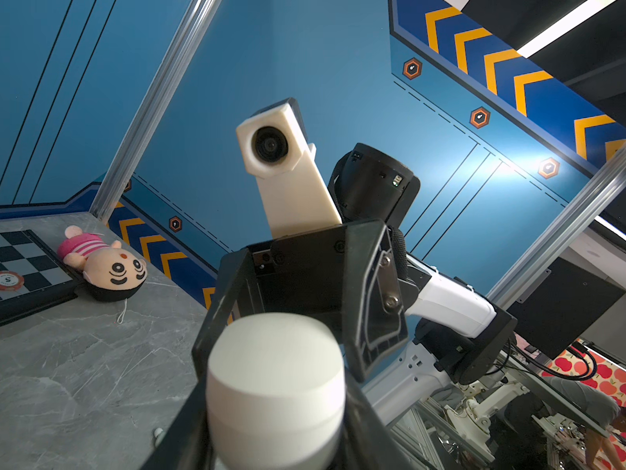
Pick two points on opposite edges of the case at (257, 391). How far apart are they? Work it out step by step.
Real size: about 3.7 cm
Edges: (205, 391), (345, 391)
Apparent size = 345 - 205 = 140 px
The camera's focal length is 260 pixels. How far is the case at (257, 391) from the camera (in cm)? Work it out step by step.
Depth = focal length * real size / apparent size = 260 * 3.7 / 140 = 6.9 cm
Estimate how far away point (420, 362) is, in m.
0.423
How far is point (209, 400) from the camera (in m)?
0.069
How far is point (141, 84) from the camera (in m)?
0.690
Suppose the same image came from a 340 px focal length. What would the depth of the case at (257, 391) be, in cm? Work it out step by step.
Depth = focal length * real size / apparent size = 340 * 3.7 / 140 = 9.0 cm
